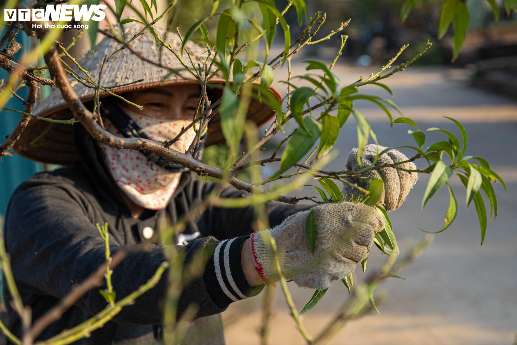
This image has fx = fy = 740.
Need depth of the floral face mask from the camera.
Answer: The floral face mask sits about 1.211 m away.
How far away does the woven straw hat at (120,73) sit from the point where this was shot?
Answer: It's 1.159 m away.
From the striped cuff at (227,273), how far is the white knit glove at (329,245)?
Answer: Close to 0.132 m.
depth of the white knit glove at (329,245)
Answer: It's roughly 0.876 m from the lens.
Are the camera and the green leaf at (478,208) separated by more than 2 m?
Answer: No.
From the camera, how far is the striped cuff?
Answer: The depth is 0.908 m.
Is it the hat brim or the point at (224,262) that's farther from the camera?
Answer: The hat brim is more distant.
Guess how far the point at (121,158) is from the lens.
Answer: 1.213 m, roughly.
